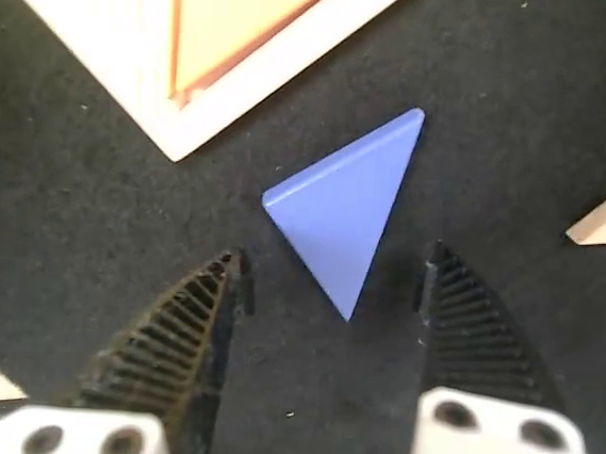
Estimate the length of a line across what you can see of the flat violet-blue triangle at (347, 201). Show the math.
Real size ≈ 3.1 cm
Opposite edges: (287, 179), (387, 216)
Apparent size = √((387 - 287)² + (216 - 179)²) = 107 px
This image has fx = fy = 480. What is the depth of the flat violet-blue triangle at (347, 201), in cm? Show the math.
Depth = focal length · real size / apparent size = 480 · 3.1 / 107 = 13.9 cm
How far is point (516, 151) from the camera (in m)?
0.134
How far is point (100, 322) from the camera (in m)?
0.158
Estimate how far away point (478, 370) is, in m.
0.086
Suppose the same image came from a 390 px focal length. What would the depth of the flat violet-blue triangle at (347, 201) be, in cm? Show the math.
Depth = focal length · real size / apparent size = 390 · 3.1 / 107 = 11.3 cm
